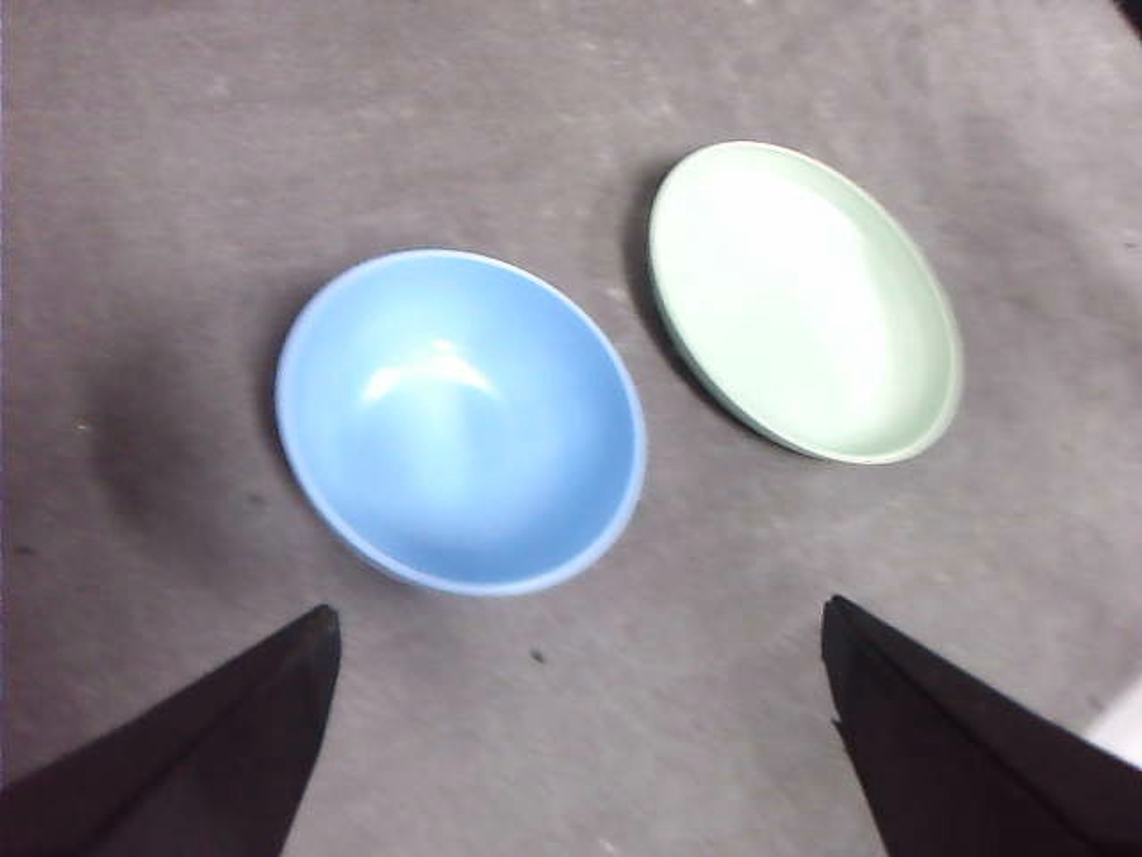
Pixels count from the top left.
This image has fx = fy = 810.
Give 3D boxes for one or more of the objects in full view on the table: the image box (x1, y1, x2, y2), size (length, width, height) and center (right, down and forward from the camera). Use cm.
1. blue bowl: [277, 250, 646, 595], [13.7, 13.3, 5.4], [-4.4, 0.4, 32.3] cm

